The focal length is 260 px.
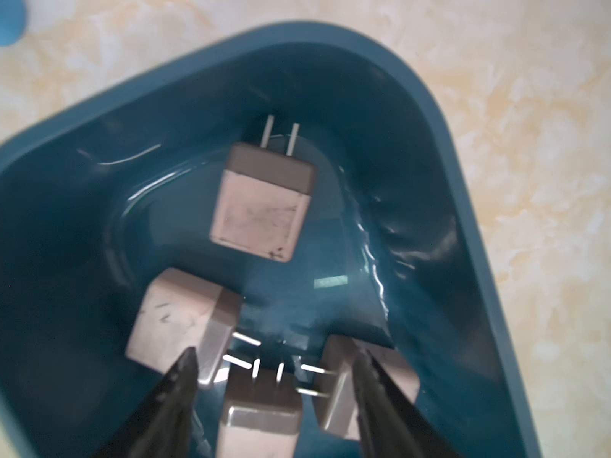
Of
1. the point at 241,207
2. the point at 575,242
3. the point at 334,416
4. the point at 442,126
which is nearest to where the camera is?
the point at 442,126

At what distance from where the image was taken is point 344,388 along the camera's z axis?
0.134 metres

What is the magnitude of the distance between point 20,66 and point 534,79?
266 millimetres

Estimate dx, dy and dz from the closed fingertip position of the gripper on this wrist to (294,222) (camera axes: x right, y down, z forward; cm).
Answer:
(0.5, -5.2, 1.9)

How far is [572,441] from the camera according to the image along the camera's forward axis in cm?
19.4

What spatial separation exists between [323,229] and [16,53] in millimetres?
173

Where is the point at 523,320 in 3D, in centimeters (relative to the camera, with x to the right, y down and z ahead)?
(13.3, 5.3, 17.5)

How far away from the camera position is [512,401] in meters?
0.101

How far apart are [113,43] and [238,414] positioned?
0.593ft

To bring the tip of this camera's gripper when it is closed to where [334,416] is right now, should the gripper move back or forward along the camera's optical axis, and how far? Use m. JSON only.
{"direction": "forward", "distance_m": 0.040}

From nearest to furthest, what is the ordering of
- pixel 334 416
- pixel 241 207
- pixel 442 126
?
pixel 442 126 < pixel 241 207 < pixel 334 416

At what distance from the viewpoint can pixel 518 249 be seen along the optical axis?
167mm

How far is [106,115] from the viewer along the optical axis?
66mm

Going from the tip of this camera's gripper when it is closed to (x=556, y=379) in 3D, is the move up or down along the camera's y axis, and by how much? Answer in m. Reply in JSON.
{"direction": "down", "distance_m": 0.041}

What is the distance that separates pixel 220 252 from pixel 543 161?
18.9 cm

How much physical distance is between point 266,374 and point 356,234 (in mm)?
92

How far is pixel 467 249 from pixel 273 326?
103mm

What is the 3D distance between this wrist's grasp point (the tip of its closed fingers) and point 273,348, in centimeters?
5.8

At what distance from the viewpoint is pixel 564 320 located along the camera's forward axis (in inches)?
7.08

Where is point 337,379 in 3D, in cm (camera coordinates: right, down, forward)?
(1.5, 7.2, 13.6)

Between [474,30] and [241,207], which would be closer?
[241,207]

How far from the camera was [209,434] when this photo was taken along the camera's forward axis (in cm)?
15.3

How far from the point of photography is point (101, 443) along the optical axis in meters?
0.105

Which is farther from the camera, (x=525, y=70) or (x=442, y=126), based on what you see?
(x=525, y=70)

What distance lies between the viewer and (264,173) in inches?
4.30

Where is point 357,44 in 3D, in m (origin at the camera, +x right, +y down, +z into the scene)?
(0.014, -0.047, 0.071)
